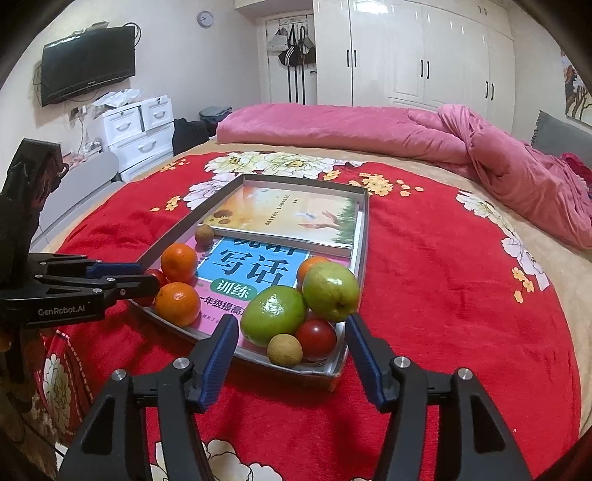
between the spot at pixel <209, 444> and the spot at pixel <248, 147> which is further from camera

the spot at pixel <248, 147>

What's the camera depth reading for the longan at <284, 350>? A rough figure will do.

14 centimetres

Measure the straight-line distance from the longan at <284, 350> to the spot at pixel <166, 124>. A rough figure will do.

170 centimetres

What distance is the spot at pixel <191, 324> from the camera at? A rough figure will do.

18 centimetres

Estimate the camera's range to the spot at pixel <359, 386>. A rough figure will do.

14 centimetres

What's the depth to the spot at pixel <370, 281>? A rough figure will do.

22 centimetres

Depth of the spot at pixel <166, 124> from the viewer? A rough figure will do.

120 centimetres

